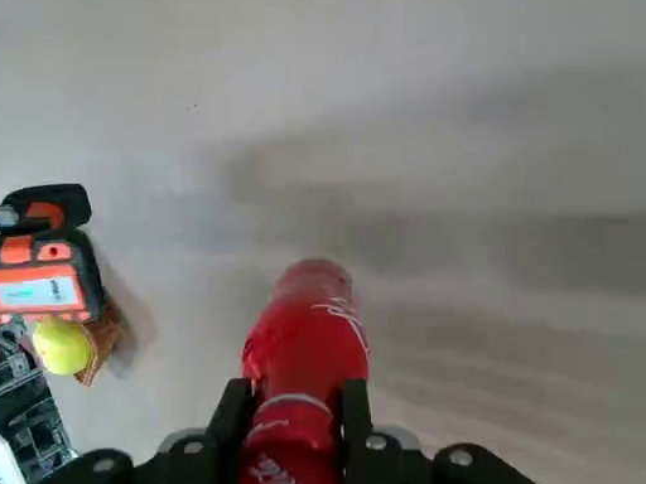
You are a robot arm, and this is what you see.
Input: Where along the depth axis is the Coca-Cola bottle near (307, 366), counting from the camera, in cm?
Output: 15.7 centimeters
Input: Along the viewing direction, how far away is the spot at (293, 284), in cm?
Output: 21.3 centimeters
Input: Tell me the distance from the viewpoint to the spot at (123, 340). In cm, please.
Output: 86.9 centimeters
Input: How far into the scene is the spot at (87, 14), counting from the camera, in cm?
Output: 59.2 centimeters
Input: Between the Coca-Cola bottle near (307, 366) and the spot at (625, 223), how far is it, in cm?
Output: 24.4 centimeters
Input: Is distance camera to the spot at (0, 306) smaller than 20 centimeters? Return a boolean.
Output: false
